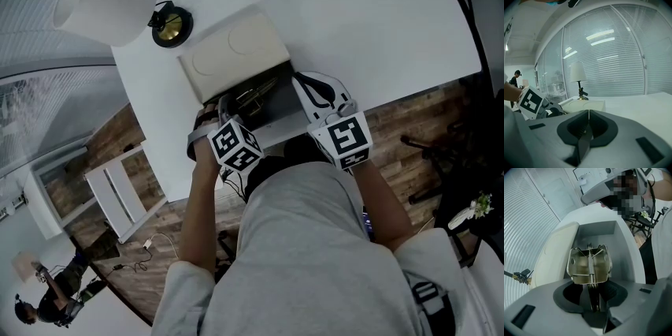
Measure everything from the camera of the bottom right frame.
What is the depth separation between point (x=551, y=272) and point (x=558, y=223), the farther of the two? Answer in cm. 42.2 cm.
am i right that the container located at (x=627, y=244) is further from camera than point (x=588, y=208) No.
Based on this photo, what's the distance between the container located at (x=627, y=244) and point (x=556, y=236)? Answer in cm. 20.7 cm.
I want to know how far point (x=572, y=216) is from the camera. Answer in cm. 45.2 cm.
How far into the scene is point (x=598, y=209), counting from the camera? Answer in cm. 34.9 cm.
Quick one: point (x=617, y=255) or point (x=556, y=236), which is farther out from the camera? Point (x=556, y=236).
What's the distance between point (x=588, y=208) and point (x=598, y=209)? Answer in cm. 15.8 cm.
